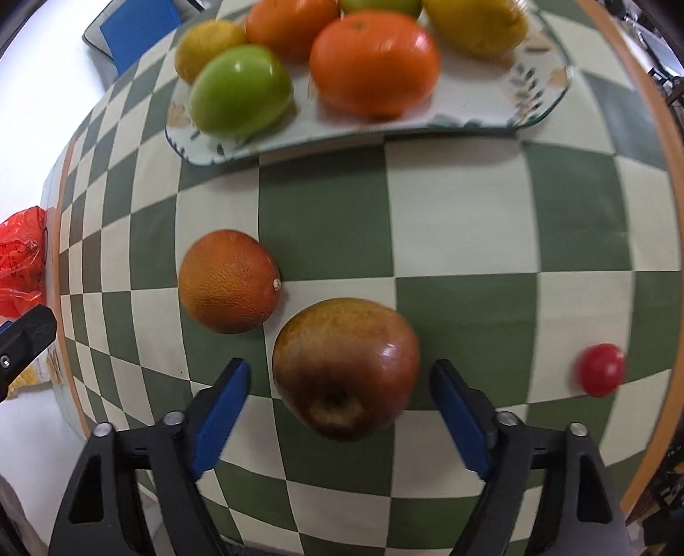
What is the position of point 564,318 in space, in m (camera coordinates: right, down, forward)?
(0.119, 0.020, 0.110)

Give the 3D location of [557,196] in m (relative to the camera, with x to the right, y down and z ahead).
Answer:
(0.116, -0.045, 0.109)

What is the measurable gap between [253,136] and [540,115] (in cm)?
15.6

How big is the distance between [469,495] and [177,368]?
235mm

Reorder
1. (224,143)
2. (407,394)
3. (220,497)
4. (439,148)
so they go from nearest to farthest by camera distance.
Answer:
(407,394)
(439,148)
(224,143)
(220,497)

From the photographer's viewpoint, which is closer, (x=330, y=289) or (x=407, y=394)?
(x=407, y=394)

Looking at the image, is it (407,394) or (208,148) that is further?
(208,148)

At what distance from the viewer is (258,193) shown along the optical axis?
0.156m

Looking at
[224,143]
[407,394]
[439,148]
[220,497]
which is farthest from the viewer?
[220,497]

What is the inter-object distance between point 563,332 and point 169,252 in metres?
0.266

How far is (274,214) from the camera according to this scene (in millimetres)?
153

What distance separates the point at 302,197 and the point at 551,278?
0.143 metres

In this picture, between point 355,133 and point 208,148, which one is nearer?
point 355,133

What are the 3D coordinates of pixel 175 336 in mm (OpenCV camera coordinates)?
(-129, 44, 181)

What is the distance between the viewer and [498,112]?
0.102 m

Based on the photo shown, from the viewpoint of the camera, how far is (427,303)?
0.131 meters

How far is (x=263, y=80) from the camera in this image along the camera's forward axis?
0.103 m

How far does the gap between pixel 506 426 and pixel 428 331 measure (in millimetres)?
71

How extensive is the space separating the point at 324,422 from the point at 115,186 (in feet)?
1.013

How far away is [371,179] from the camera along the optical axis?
13.7cm

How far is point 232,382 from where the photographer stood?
0.094 metres

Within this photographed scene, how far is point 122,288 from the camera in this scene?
20.3 centimetres

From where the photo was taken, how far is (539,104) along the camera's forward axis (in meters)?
0.088
